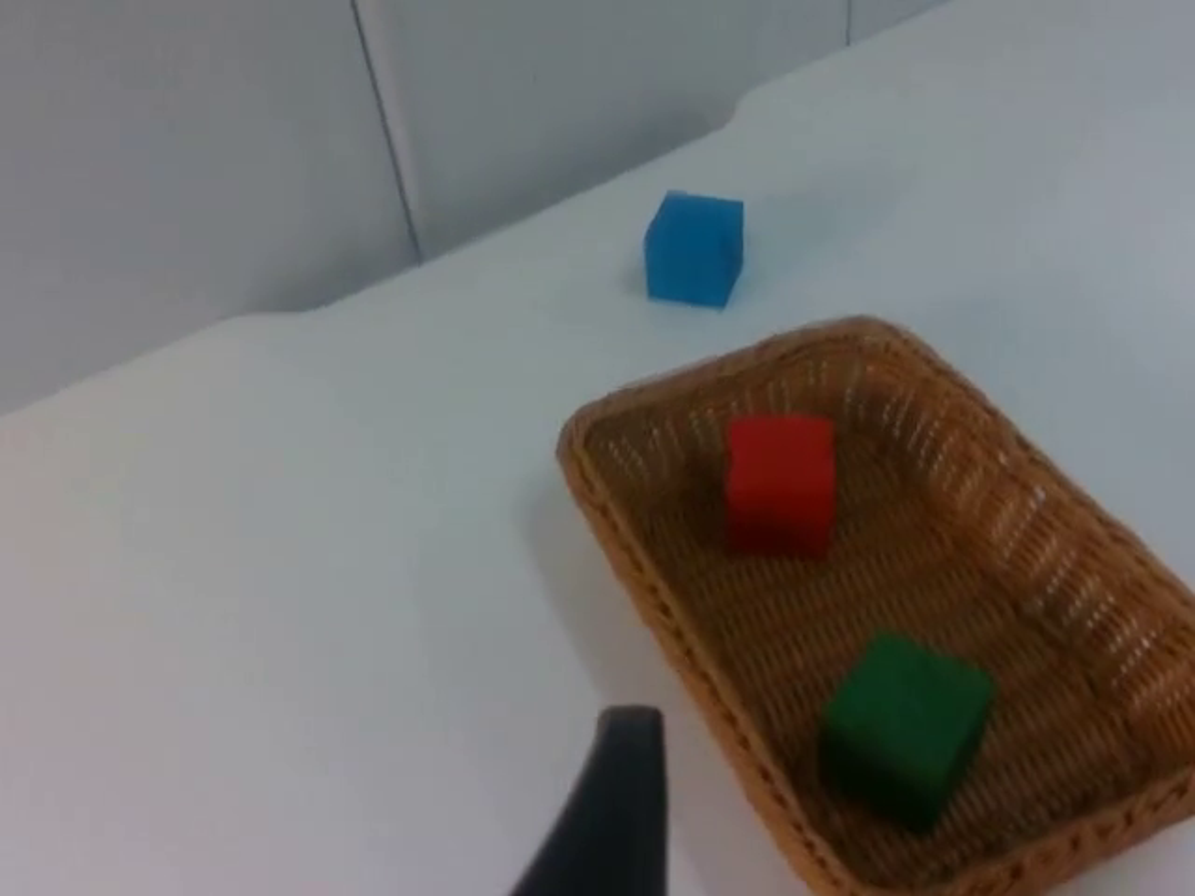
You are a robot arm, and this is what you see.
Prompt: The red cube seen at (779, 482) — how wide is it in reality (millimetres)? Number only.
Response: 50

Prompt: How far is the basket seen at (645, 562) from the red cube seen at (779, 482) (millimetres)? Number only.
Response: 77

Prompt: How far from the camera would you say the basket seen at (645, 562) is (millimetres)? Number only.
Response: 496

